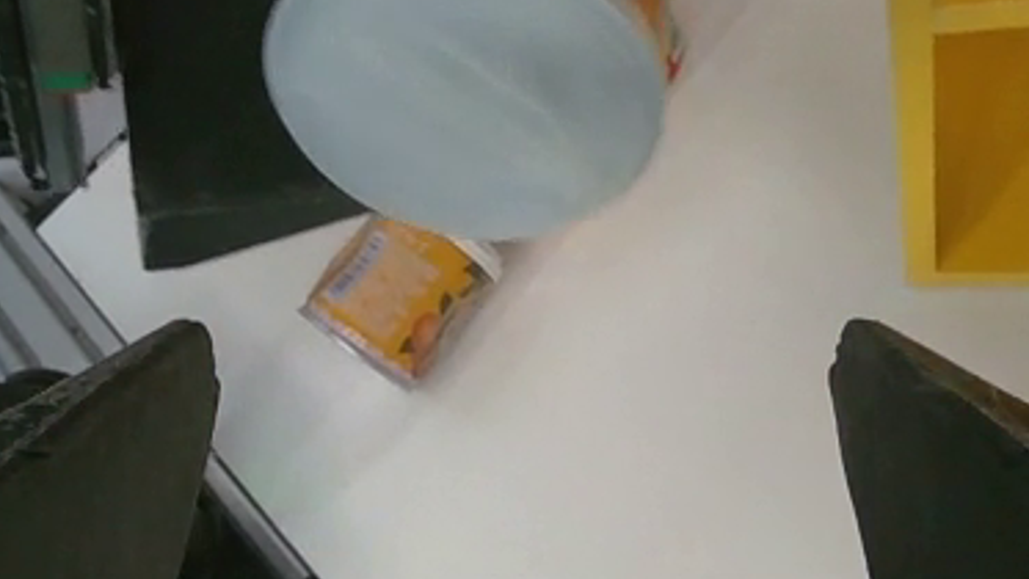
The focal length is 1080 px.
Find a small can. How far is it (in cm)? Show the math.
Pixel: (401, 290)
Endpoints: (346, 245), (461, 327)
Apparent size = sqrt((461 - 346)**2 + (327 - 245)**2) = 141 px
True size ~ 6.3 cm
Distance from the camera = focal length * true size / apparent size = 1080 * 6.3 / 141 = 48.3 cm
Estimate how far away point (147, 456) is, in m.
0.121
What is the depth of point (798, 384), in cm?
45.6
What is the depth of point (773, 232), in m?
0.494
